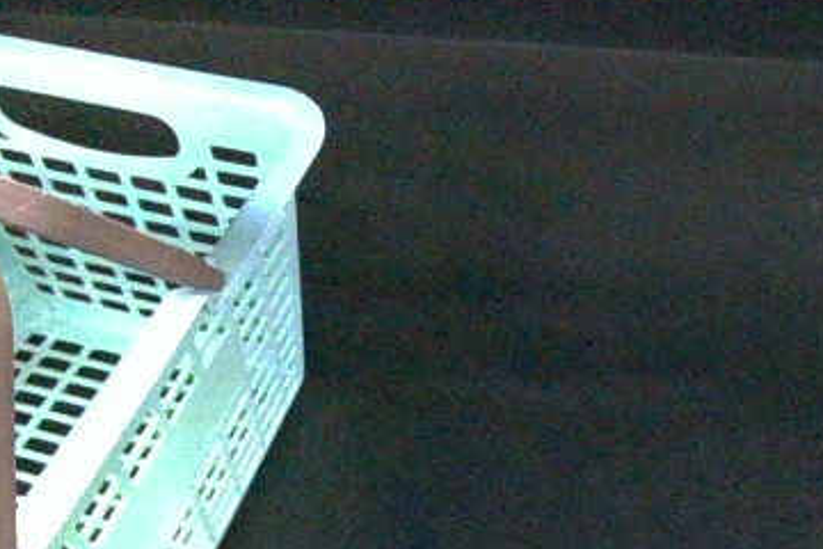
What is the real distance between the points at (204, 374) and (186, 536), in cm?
9.9
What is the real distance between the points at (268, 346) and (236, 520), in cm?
9.7
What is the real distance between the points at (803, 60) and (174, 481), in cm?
66.5
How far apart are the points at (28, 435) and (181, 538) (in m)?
0.163
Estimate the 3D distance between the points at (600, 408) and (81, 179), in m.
0.337
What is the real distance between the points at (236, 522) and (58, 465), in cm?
19.2
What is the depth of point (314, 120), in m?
0.428
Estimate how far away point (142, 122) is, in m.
0.492
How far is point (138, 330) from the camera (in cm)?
34.4
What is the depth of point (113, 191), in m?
0.519
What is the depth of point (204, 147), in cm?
47.8
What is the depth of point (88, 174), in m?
0.511
